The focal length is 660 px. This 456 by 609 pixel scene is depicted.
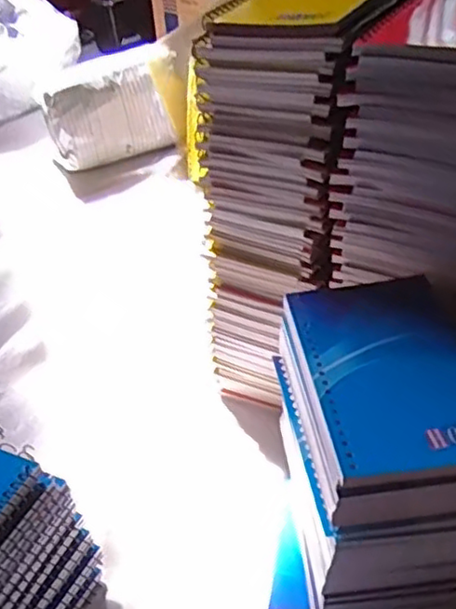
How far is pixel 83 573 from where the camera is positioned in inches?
15.46

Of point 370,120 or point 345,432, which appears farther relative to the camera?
point 370,120

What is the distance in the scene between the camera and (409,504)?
0.302 metres

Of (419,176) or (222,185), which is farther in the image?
(222,185)

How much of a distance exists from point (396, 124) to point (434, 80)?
2.7cm

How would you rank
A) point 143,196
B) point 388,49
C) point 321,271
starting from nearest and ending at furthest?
point 388,49, point 321,271, point 143,196

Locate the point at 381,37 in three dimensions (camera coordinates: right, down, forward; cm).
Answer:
(7.7, -13.5, 34.4)

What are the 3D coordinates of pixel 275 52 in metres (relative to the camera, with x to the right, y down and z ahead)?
(0.026, -0.140, 0.376)

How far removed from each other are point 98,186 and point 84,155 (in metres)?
0.041

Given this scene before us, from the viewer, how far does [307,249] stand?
16.76 inches

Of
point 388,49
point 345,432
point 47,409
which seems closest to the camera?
point 345,432

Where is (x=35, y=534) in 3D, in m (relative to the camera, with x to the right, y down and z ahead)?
(-0.107, 0.127, 0.354)

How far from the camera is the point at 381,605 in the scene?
0.369 metres

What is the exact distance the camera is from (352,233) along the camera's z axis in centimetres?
39.9

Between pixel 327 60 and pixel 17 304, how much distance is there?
402 millimetres

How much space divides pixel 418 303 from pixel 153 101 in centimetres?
55.6

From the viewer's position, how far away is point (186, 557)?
23.57 inches

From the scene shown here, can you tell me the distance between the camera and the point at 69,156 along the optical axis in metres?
0.820

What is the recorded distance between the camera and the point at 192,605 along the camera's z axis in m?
0.575

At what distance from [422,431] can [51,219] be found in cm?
60.1

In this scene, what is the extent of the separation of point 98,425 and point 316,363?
323mm

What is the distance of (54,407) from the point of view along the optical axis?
0.565m
